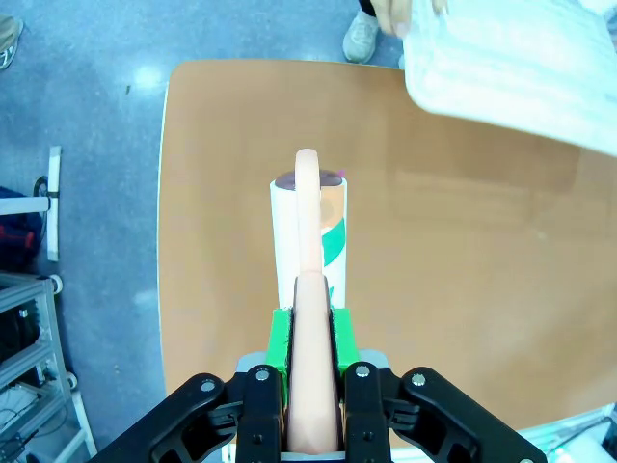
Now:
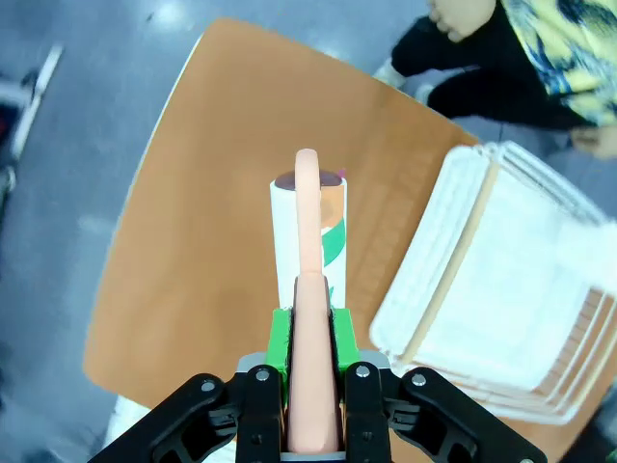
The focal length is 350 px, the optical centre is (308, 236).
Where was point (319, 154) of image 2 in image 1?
[318, 155]
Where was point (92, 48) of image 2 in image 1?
[86, 138]
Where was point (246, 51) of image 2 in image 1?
[213, 85]
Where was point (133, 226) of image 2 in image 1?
[171, 280]
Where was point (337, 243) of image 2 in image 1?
moved
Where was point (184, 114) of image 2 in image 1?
[180, 163]
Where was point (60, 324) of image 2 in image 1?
[147, 399]
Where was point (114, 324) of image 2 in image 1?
[185, 377]
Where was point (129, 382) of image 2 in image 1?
hidden
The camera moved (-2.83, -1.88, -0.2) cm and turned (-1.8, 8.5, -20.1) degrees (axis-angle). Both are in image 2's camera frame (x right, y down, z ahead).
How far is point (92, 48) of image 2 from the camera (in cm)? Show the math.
Match in image 1: (86, 138)
Lens distortion: too large to triangulate
Estimated depth ~ 115.1 cm
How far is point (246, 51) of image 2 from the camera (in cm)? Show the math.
Match in image 1: (213, 85)
Lens distortion: too large to triangulate
Estimated depth ~ 40.8 cm
